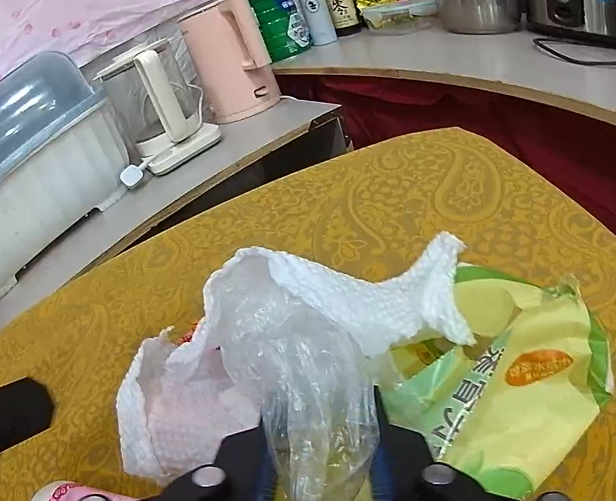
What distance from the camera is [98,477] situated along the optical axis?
0.191m

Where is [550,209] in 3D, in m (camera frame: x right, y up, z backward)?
(0.181, 0.037, -0.253)

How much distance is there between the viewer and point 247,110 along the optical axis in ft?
2.342

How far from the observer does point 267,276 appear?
0.135 metres

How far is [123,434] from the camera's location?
14.2 centimetres

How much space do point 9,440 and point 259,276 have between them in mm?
103

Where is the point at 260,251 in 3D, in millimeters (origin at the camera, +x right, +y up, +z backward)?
(-18, 0, -144)

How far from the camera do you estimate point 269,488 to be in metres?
0.074

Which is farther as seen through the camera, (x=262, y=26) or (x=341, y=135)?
(x=262, y=26)

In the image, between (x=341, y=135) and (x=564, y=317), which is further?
(x=341, y=135)

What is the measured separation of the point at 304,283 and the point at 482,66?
1.595ft

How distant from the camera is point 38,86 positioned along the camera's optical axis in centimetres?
50.1

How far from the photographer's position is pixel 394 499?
0.214ft

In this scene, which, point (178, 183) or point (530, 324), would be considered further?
point (178, 183)

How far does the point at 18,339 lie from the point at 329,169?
40.3cm

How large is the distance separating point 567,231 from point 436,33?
2.064ft

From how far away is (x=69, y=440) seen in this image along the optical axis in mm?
224

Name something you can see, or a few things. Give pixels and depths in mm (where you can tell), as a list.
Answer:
- clear plastic bag (309,387)
- yellow-green wrapper (510,406): 116 mm
